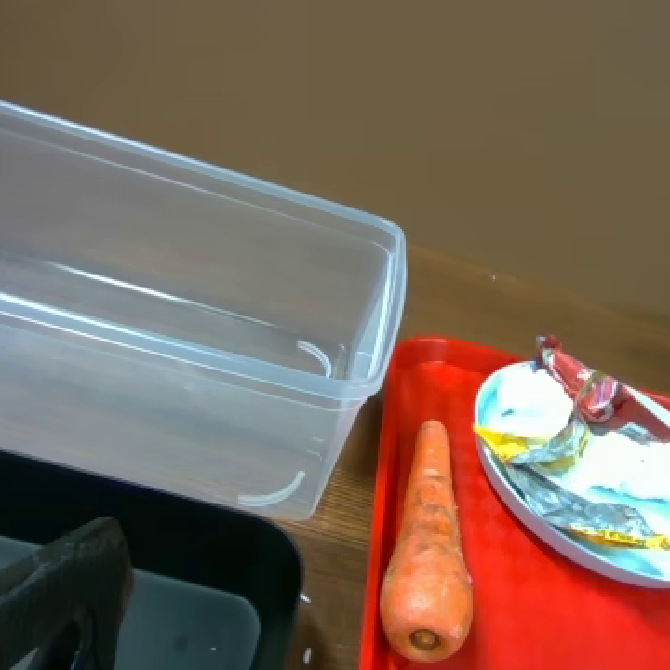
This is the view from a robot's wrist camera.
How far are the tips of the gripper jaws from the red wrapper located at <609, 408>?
Roughly 0.312m.

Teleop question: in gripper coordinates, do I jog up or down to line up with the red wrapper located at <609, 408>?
Down.

